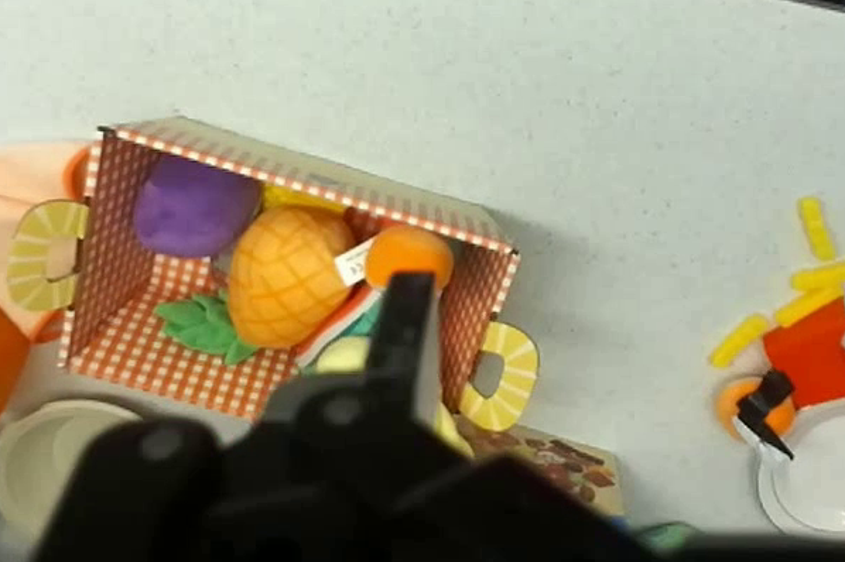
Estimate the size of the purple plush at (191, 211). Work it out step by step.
Physical size ≈ 7.1 cm
Edges: (139, 196), (245, 227)
Size in the image = √((245 − 139)² + (227 − 196)²) = 110 px
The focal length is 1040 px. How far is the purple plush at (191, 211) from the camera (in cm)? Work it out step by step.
Depth = focal length × physical size ÷ size in the image = 1040 × 7.1 ÷ 110 = 67.1 cm
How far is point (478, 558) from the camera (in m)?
0.086
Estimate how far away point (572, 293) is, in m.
0.775
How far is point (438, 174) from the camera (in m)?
0.739
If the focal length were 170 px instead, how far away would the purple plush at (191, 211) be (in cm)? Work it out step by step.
Depth = focal length × physical size ÷ size in the image = 170 × 7.1 ÷ 110 = 11.0 cm
